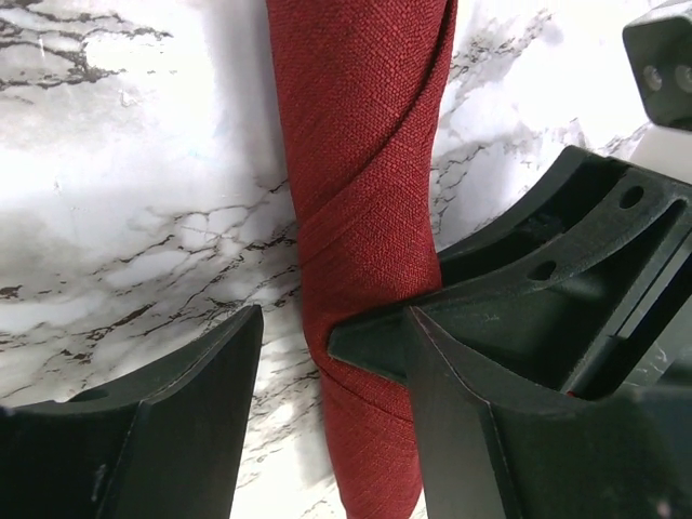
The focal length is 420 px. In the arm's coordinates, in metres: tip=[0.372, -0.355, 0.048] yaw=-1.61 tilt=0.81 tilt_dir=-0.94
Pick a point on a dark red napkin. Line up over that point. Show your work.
Dark red napkin: at (361, 65)
Spot straight below the gripper: (309, 304)
Gap right in the image ≈ 0.002 m
Gap up in the image ≈ 0.081 m
Image right, in the arm's axes = (cos(yaw), sin(yaw)) = (cos(-1.61), sin(-1.61)) = (-0.039, -0.999)
Image up, in the arm's axes = (-sin(yaw), cos(yaw)) = (0.999, -0.039)
Move = gap right * image right + gap up * image up = 0.002 * (-0.039, -0.999) + 0.081 * (0.999, -0.039) = (0.081, -0.005) m
Target = tip + move = (0.372, -0.355) + (0.081, -0.005) = (0.453, -0.360) m
Distance to move = sqrt(0.081^2 + (-0.005)^2) = 0.081 m
Already lined up (within 0.02 m)? 0.081 >= 0.02, so no
